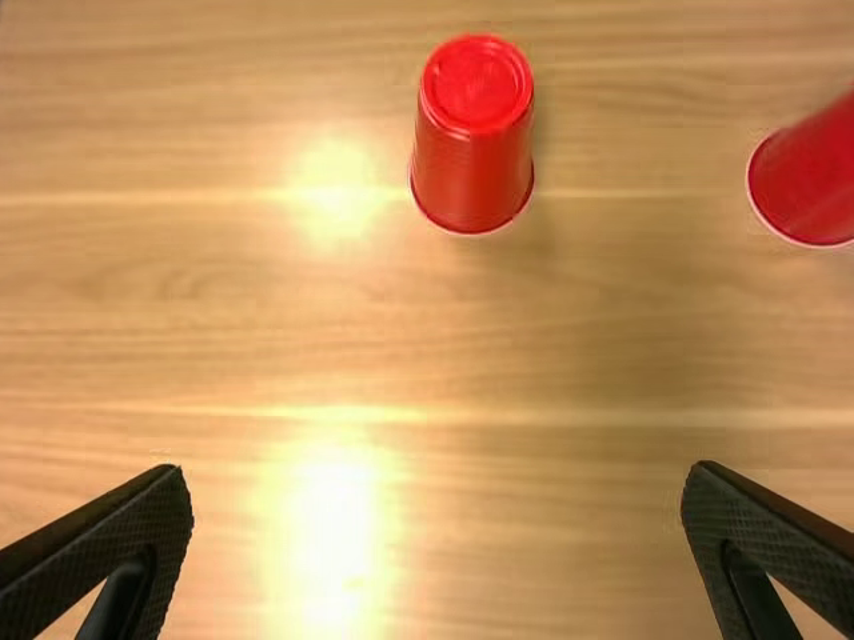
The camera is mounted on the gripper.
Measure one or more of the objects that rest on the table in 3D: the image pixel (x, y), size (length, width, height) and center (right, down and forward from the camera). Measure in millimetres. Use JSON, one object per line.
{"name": "red plastic cup", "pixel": [471, 170], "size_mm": [77, 76, 113], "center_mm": [33, -106, 336]}

